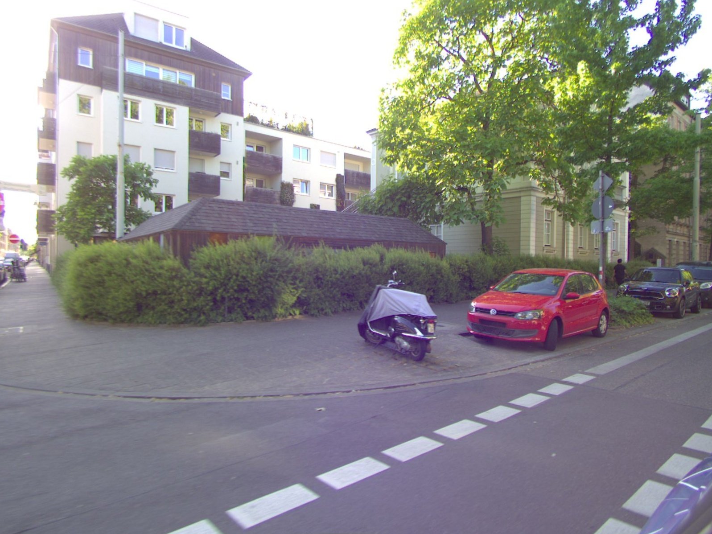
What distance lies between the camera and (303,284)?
10.4 metres

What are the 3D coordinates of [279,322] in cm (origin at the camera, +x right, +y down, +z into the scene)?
(-169, 117, 968)

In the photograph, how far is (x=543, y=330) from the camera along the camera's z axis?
801 centimetres

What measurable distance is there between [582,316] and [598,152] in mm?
5463

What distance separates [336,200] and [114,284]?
32479 millimetres

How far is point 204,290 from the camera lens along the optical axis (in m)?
9.50

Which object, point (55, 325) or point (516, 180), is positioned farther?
point (516, 180)

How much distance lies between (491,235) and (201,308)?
1322cm

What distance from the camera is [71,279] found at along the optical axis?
32.0ft

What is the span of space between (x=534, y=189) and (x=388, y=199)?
799cm

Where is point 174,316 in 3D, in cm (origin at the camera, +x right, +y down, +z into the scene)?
(-388, 102, 932)

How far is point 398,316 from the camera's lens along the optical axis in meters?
6.98

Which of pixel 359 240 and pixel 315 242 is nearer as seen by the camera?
pixel 315 242

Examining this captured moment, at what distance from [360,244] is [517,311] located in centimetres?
639

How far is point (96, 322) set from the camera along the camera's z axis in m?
9.94

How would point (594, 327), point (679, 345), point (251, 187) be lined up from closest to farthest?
point (679, 345)
point (594, 327)
point (251, 187)

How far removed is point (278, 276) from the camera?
32.7 ft

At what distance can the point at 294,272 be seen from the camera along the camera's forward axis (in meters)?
10.2

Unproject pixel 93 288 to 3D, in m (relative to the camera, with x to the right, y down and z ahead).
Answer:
(-5.91, 0.46, 9.73)

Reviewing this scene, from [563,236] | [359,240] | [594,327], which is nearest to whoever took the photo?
[594,327]

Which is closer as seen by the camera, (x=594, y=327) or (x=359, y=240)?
(x=594, y=327)

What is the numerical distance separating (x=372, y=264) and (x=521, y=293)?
14.0ft

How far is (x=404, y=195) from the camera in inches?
710
